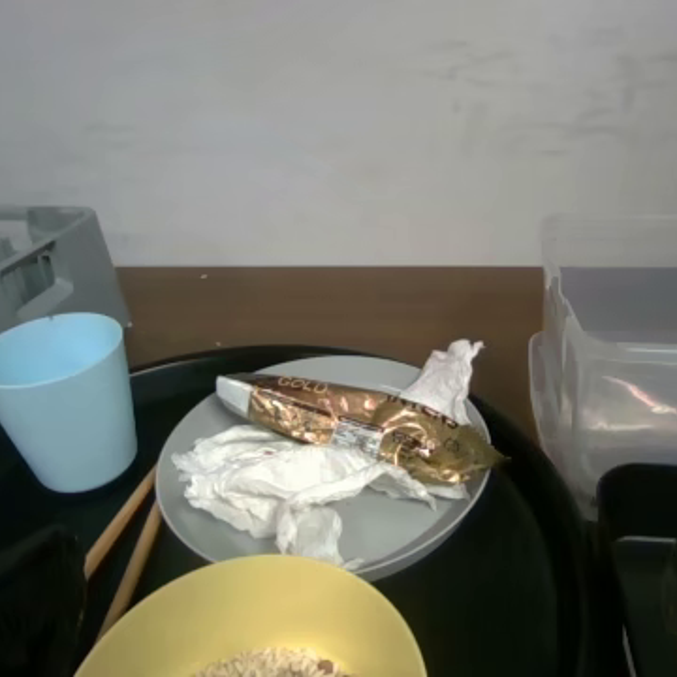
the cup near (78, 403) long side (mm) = 103
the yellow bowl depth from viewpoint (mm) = 252
